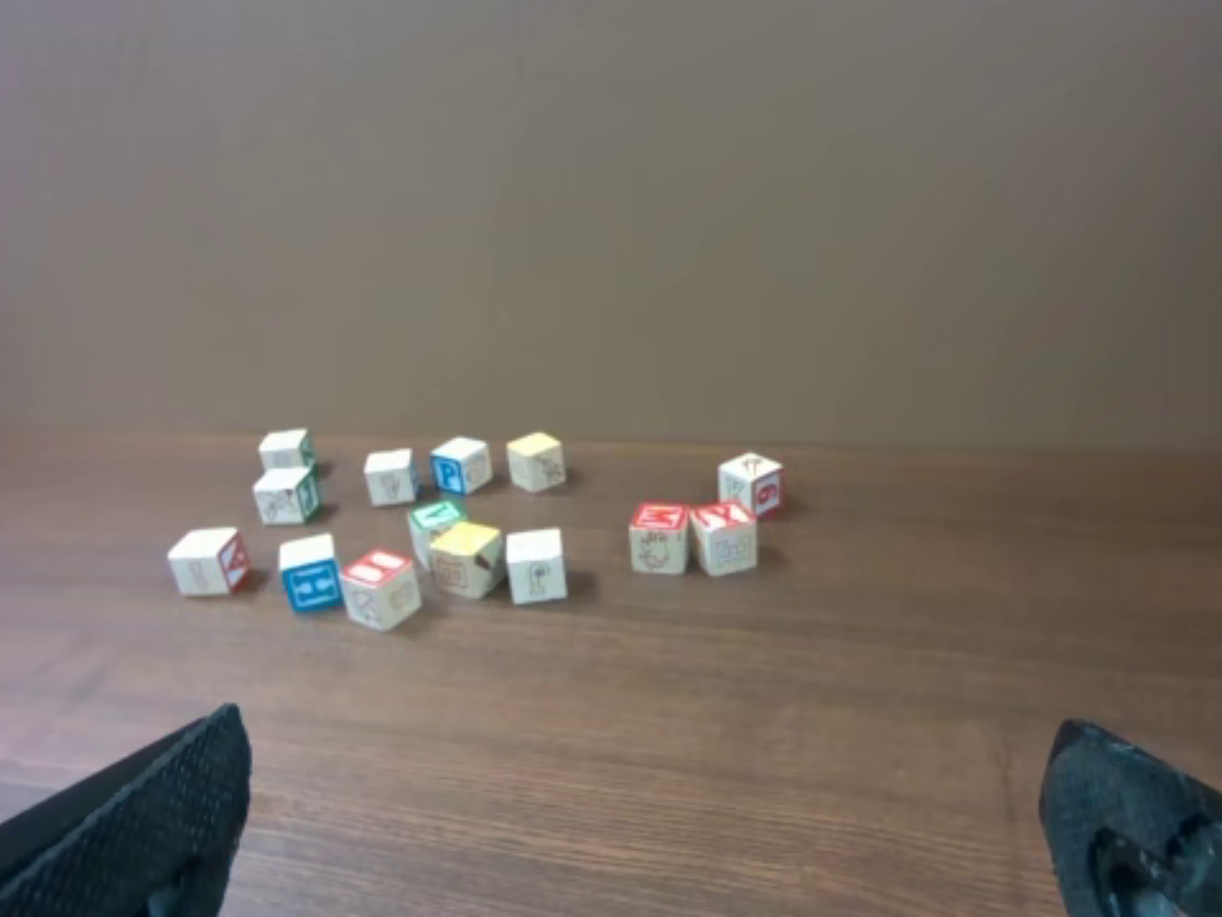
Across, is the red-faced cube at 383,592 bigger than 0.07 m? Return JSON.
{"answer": false}
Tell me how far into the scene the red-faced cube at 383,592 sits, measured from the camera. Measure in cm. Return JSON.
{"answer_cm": 43.8}
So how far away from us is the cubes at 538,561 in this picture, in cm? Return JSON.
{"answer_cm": 45.0}
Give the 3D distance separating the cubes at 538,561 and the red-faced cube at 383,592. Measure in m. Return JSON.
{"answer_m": 0.083}
